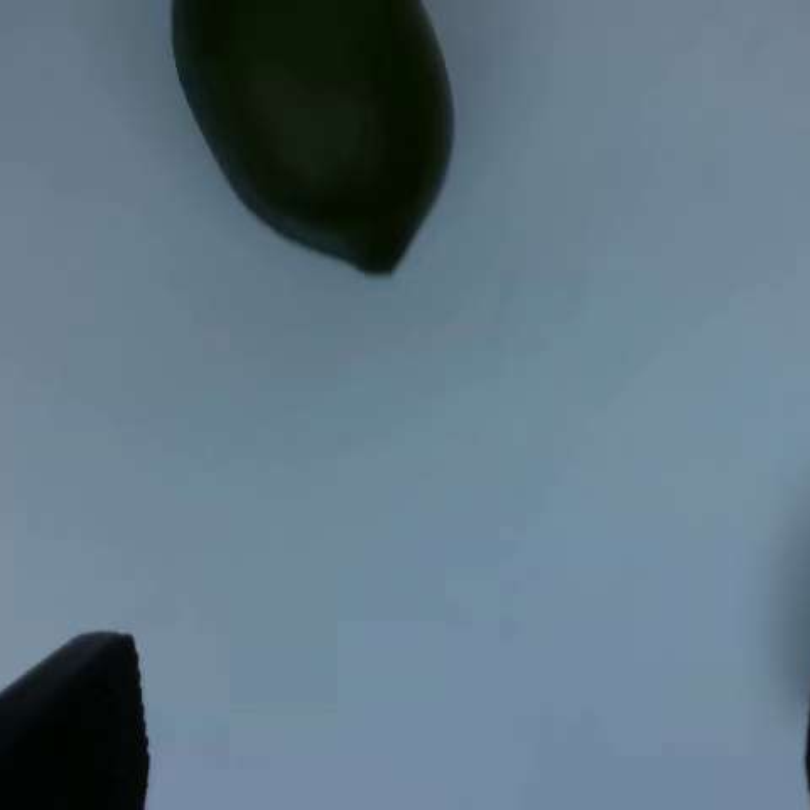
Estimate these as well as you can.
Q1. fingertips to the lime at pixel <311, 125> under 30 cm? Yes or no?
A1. Yes

